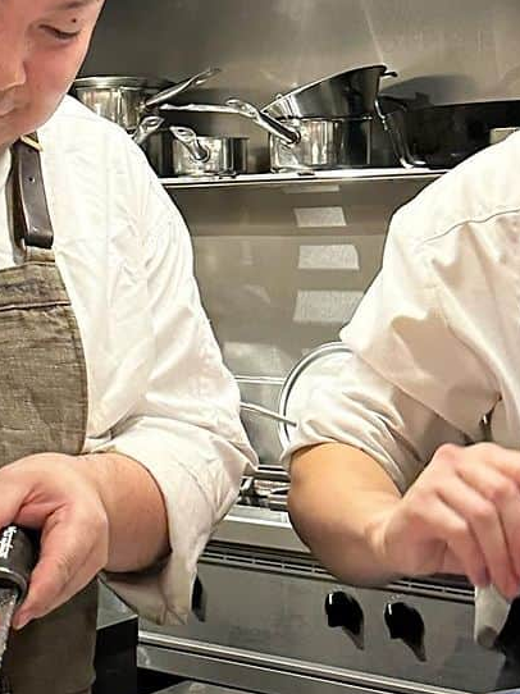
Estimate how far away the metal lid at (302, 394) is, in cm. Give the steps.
Opposite edges: (344, 345), (282, 445)
Real size ≈ 29.7 cm
Size in pixels = √((344 - 282)² + (445 - 345)²) = 118 px
Focal length ≈ 1580 px
Depth = focal length × real size / size in pixels = 1580 × 29.7 / 118 = 397.7 cm
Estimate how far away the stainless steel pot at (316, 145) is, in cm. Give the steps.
Opposite edges: (269, 146), (374, 144)
Real size ≈ 26.1 cm
Size in pixels = √((374 - 269)² + (146 - 144)²) = 105 px
Depth = focal length × real size / size in pixels = 1580 × 26.1 / 105 = 392.7 cm
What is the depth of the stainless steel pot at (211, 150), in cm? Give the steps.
Opposite edges: (171, 151), (246, 155)
Real size ≈ 20.0 cm
Size in pixels = √((246 - 171)² + (155 - 151)²) = 75 px
Depth = focal length × real size / size in pixels = 1580 × 20.0 / 75 = 421.3 cm
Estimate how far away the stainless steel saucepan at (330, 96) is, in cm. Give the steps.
Opposite edges: (264, 108), (381, 88)
Real size ≈ 29.4 cm
Size in pixels = √((381 - 264)² + (108 - 88)²) = 119 px
Depth = focal length × real size / size in pixels = 1580 × 29.4 / 119 = 390.4 cm
